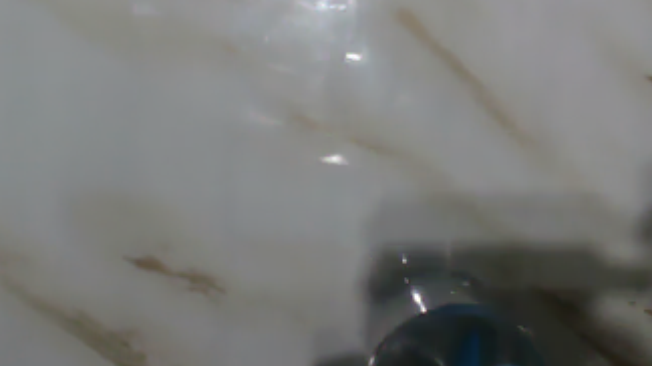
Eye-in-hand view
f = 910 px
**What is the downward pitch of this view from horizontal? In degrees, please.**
83

